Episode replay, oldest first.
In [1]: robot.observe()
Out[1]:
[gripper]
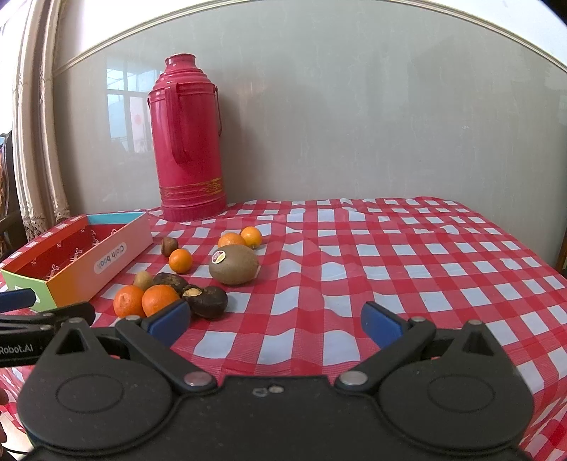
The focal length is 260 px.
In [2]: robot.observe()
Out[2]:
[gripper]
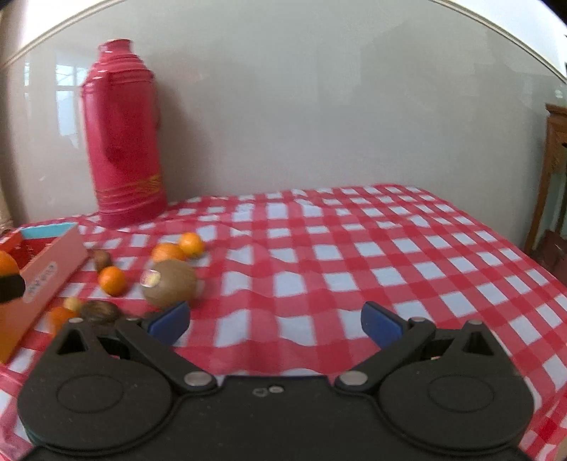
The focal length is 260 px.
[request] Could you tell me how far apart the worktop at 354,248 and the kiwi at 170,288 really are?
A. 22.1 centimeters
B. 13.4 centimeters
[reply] A.
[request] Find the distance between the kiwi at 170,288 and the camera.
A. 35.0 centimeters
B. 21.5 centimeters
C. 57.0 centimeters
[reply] B.
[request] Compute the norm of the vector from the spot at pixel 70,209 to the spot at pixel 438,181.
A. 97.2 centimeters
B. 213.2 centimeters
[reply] A.
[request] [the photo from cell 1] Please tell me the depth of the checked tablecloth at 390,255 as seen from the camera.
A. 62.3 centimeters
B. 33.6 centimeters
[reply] B.
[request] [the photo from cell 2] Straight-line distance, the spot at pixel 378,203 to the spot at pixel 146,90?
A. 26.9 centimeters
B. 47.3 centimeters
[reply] B.
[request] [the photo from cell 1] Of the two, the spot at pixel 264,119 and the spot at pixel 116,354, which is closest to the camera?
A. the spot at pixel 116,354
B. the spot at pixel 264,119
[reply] A.
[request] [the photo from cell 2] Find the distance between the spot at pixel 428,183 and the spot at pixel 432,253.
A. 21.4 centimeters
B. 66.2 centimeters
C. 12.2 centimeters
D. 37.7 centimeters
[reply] D.
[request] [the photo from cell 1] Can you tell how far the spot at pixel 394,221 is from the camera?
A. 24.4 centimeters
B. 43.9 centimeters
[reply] B.
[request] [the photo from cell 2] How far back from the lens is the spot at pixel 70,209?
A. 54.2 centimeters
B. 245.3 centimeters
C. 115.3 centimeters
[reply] A.
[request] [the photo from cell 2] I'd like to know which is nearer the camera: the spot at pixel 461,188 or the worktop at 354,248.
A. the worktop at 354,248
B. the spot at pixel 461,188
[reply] A.
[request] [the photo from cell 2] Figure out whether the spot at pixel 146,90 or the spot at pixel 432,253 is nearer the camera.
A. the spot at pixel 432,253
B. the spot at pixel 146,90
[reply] A.
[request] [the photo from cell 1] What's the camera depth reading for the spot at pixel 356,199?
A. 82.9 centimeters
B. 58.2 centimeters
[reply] B.
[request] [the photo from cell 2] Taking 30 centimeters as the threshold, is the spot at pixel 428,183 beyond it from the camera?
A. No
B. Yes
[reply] B.
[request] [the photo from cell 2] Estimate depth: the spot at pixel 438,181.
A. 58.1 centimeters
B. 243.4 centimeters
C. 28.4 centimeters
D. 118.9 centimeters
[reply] A.
